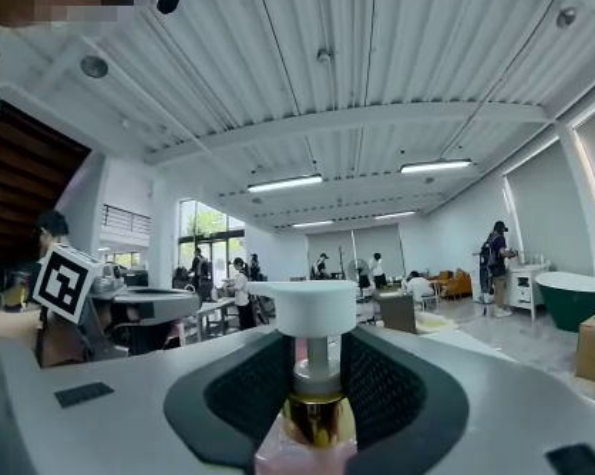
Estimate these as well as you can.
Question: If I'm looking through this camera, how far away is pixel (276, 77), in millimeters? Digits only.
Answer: 1624

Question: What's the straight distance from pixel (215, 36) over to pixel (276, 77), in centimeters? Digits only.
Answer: 63.5

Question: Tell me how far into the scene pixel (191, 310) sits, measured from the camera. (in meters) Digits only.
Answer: 0.262

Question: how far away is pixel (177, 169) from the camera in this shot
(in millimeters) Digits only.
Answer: 3043

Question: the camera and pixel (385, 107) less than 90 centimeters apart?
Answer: No.

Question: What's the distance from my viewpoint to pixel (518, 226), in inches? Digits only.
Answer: 108.3

